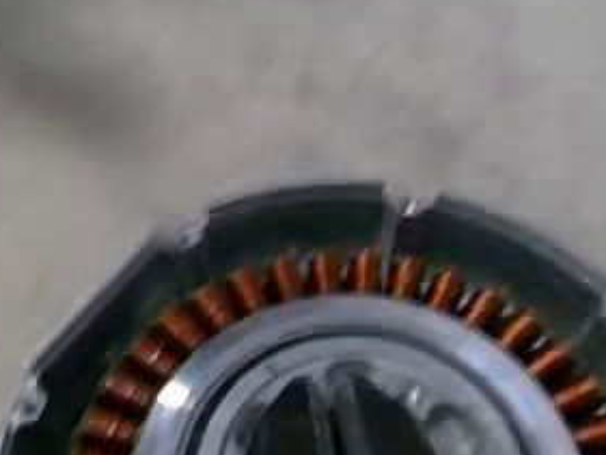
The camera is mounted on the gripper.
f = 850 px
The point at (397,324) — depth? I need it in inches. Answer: about 4.8in
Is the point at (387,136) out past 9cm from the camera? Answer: yes
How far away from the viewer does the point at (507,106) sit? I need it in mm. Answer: about 174mm
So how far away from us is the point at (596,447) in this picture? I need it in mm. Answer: about 115mm
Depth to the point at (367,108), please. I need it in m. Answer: about 0.172m
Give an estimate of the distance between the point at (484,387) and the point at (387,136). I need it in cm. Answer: about 6.4cm
